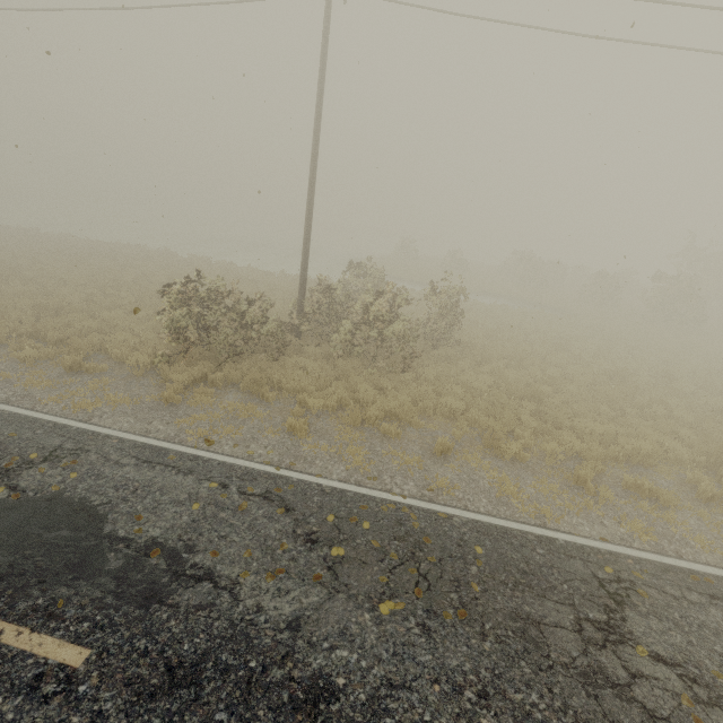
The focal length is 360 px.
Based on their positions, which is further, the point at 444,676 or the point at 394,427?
the point at 394,427

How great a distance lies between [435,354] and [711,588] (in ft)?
30.7

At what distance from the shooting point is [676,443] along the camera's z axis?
31.6 feet

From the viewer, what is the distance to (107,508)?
588 cm

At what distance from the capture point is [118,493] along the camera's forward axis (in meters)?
6.21

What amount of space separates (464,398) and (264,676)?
325 inches

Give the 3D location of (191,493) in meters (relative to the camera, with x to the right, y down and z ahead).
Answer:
(-3.01, 2.33, 6.41)

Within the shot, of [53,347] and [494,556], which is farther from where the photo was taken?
[53,347]

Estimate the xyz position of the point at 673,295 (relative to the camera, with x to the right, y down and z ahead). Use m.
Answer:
(20.08, -4.25, 23.23)

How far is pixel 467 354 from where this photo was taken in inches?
576

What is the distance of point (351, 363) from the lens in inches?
476

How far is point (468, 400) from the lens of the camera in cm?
1077

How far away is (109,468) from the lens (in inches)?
265

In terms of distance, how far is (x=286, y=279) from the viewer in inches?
939

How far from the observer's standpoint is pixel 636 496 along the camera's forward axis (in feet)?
25.7

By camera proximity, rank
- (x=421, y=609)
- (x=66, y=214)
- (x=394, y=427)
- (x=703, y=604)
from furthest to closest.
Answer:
(x=66, y=214) > (x=394, y=427) > (x=703, y=604) > (x=421, y=609)

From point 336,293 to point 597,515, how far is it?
9869mm

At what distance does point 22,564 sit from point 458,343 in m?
13.6

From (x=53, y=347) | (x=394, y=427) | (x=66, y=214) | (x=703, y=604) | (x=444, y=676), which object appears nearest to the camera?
(x=444, y=676)

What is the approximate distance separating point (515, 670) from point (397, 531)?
91.9 inches

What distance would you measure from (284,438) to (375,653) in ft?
16.0

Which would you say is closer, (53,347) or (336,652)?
(336,652)
